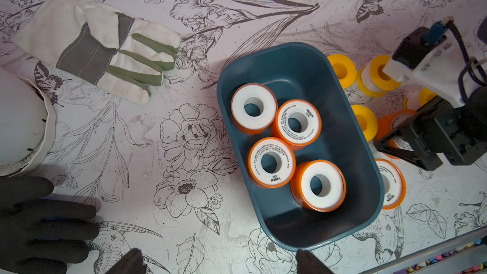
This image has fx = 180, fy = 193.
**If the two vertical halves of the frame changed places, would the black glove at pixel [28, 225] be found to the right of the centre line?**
Yes

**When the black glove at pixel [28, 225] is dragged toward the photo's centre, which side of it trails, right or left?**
Left

